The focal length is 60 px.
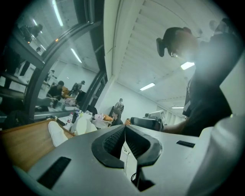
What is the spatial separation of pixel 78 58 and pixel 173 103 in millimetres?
6819

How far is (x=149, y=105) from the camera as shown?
440.0 cm

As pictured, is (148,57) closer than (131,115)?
Yes

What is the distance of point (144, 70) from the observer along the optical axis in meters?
2.213

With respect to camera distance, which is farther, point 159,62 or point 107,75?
point 107,75

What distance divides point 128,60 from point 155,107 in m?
4.236

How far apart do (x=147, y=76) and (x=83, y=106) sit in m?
2.896

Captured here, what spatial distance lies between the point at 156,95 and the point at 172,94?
1.124 meters

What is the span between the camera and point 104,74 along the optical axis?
2.091 meters

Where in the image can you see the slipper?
[56, 133]

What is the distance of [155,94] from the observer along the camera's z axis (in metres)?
3.552

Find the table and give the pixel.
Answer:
(21, 149)

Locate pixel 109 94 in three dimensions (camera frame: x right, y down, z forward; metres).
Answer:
(-0.962, -0.229, 3.842)

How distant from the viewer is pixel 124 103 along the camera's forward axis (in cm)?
396.9

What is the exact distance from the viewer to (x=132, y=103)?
4.107 metres

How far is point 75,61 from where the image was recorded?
335.5 centimetres

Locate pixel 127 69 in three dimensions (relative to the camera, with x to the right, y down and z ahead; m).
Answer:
(0.200, -1.354, 2.591)

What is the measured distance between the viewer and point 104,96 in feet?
9.695

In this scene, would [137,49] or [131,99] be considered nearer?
[137,49]
